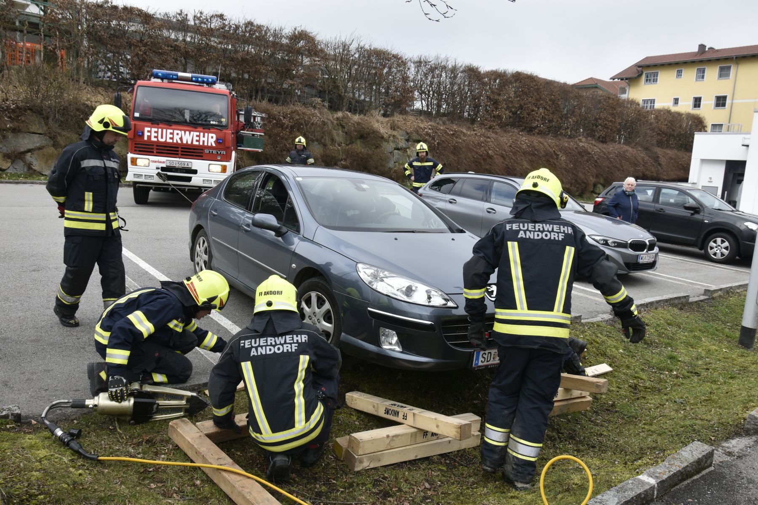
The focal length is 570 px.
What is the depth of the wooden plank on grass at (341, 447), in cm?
348.8
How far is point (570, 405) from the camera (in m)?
4.37
